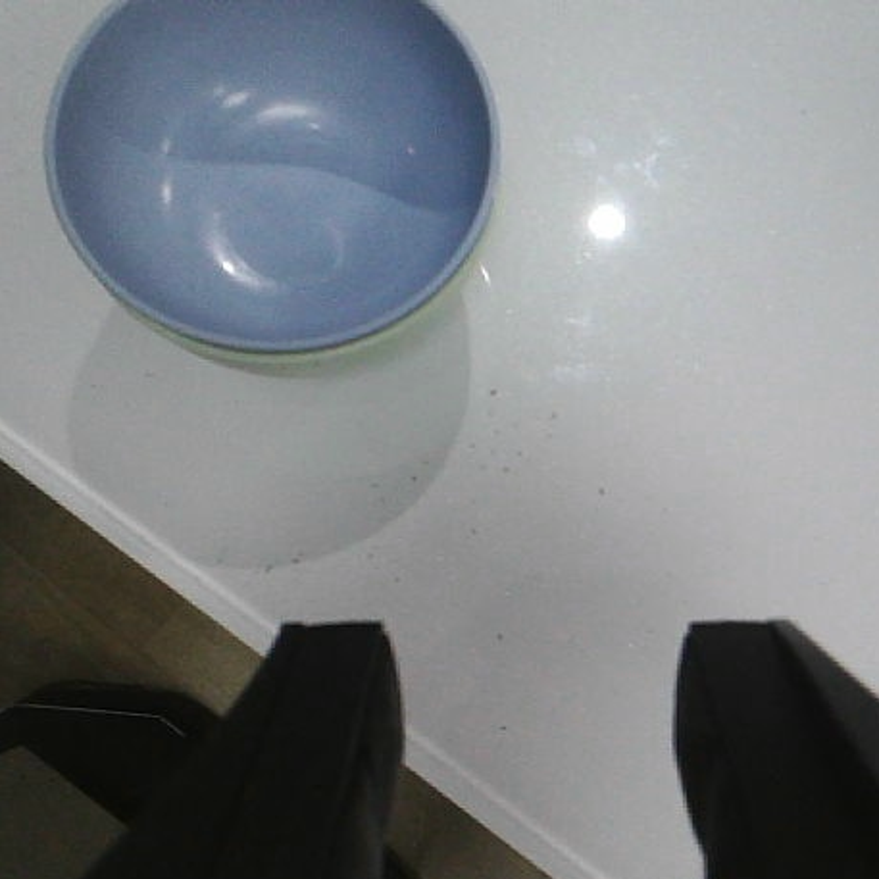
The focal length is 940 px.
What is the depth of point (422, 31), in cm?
31.1
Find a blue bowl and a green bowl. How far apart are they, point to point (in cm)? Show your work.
Blue bowl: pixel (274, 166), depth: about 34.9 cm
Green bowl: pixel (276, 212), depth: about 34.7 cm
Gap in the image plane: about 1.7 cm
Depth gap = 34.9 - 34.7 = 0.2 cm
Straight-line distance = sqrt(gap in the image plane^2 + depth gap^2) = sqrt(1.7^2 + 0.2^2) = 1.7 cm
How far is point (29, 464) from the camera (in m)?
0.329
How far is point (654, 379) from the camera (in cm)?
34.9
